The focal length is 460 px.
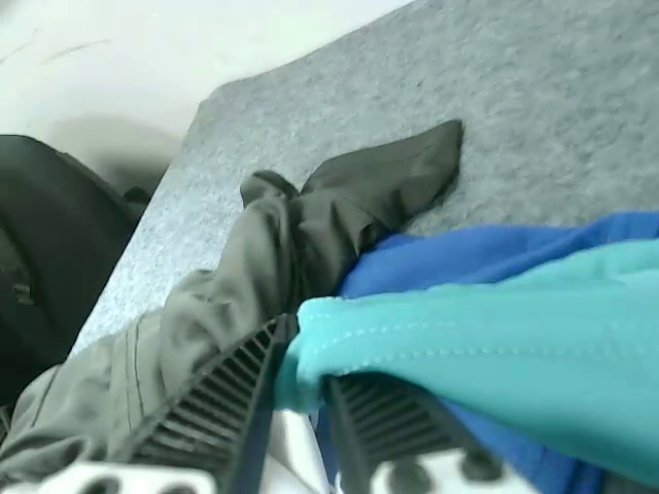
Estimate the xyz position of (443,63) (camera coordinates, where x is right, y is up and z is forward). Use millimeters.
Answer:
(82, 133, 334)

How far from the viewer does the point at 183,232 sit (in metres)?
0.42

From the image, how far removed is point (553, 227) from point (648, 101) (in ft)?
0.29

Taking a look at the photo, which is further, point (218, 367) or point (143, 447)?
point (218, 367)

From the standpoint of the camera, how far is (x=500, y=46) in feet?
1.01

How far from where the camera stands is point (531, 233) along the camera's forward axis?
0.20 m

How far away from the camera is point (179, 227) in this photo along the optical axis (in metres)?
0.43

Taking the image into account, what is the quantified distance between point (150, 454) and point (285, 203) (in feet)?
0.66

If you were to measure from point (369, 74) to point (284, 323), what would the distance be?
0.31m

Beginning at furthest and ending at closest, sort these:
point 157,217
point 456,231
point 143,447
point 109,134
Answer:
point 109,134 → point 157,217 → point 456,231 → point 143,447

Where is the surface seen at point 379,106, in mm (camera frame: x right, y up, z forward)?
(38, 106, 348)

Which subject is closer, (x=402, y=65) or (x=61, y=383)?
(x=61, y=383)

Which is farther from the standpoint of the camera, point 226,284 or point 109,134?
point 109,134

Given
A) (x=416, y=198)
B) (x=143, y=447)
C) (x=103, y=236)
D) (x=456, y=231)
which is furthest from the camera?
(x=103, y=236)

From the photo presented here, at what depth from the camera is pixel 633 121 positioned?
22.1 centimetres

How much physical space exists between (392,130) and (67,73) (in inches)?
19.11

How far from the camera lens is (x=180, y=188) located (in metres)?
0.48

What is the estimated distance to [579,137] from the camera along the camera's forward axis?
233 millimetres

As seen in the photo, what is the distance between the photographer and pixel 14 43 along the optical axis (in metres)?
0.57

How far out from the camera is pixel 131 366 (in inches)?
9.62

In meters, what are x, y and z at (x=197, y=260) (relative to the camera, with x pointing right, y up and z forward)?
(-0.107, -0.010, 0.377)

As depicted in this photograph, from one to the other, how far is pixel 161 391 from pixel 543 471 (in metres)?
0.17

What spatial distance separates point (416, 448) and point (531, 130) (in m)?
0.22
